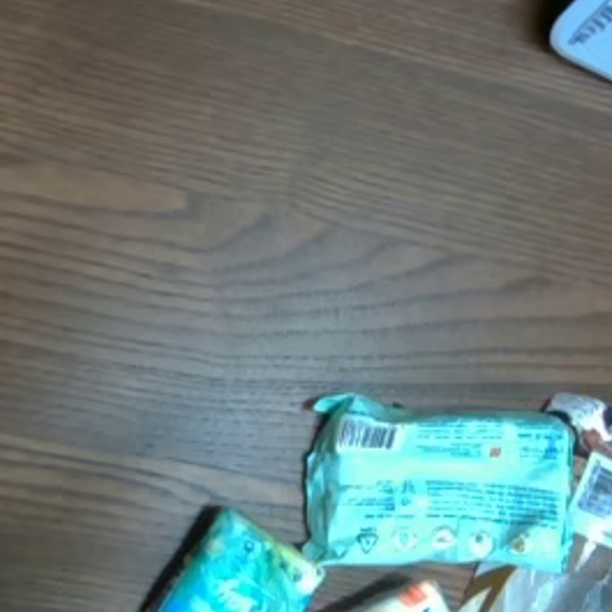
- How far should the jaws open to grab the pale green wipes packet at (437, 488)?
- My estimate is 6.4 cm.
